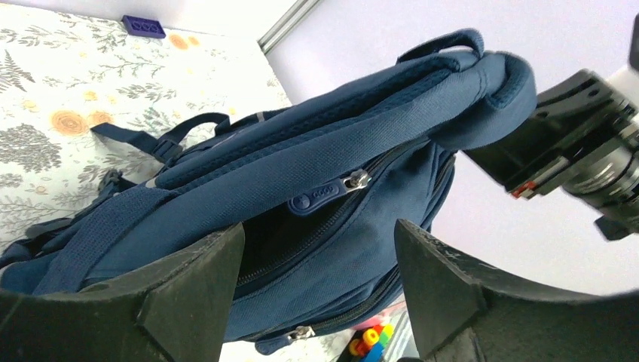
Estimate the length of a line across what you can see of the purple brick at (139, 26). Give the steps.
True size: about 6.5 cm
Edge pixels: (124, 24), (163, 31)
Size in pixels = sqrt((163 - 124)^2 + (31 - 24)^2) = 40 px
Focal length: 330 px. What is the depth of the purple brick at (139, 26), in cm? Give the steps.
Distance from the camera = focal length * true size / size in pixels = 330 * 6.5 / 40 = 53.6 cm
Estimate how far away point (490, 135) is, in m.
0.18
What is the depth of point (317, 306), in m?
0.18
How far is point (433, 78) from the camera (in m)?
0.16
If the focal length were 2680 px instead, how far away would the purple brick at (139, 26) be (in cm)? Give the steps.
Distance from the camera = focal length * true size / size in pixels = 2680 * 6.5 / 40 = 435.5 cm
